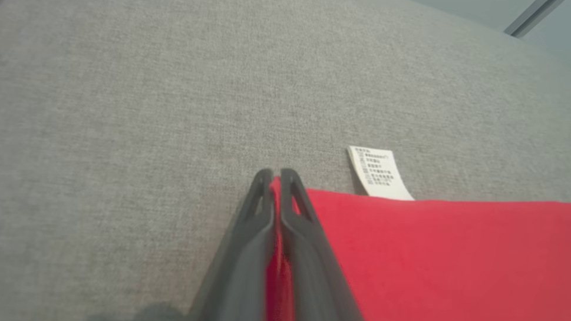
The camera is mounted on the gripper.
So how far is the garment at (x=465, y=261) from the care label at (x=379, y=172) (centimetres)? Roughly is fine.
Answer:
5 cm.
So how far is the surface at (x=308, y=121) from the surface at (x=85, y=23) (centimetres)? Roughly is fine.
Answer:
12 cm.
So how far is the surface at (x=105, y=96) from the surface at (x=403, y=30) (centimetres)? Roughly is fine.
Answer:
22 cm.
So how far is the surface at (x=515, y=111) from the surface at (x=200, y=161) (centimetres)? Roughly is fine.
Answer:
23 cm.
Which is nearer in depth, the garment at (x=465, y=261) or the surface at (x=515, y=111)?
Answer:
The garment at (x=465, y=261).
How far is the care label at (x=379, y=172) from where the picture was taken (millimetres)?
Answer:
143 mm.
